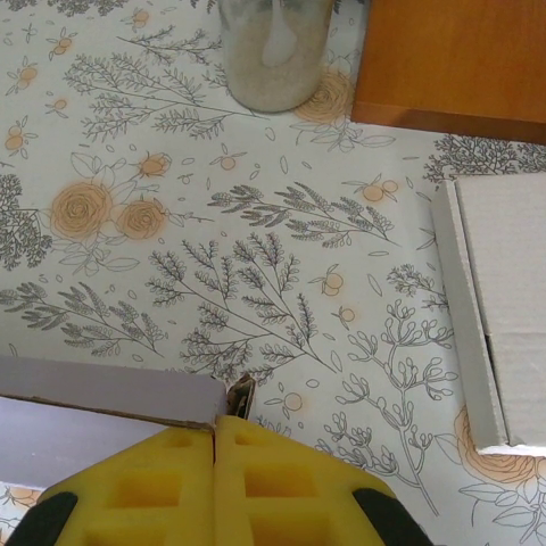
- Could you tell me how far to the left or right the box at x=502, y=226 is from the fingers? Roughly is fine. Answer in a sentence.
- I'd say 14 centimetres right.
- How far forward is the box at x=502, y=226, measured from the fingertips along where the gripper points? Roughly is fine. Tell me briefly.
- 13 centimetres along the approach axis.
